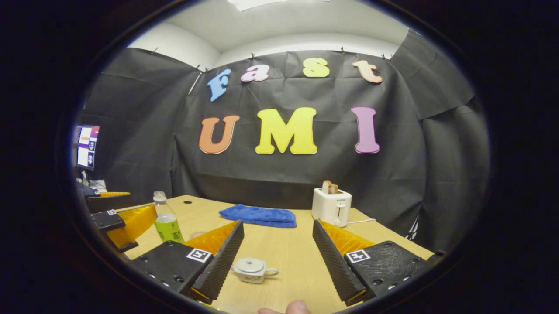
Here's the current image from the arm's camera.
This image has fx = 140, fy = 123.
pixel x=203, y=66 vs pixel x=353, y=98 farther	pixel x=203, y=66
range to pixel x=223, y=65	100 cm
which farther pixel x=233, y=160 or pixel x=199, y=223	pixel x=233, y=160
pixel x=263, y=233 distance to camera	46 cm
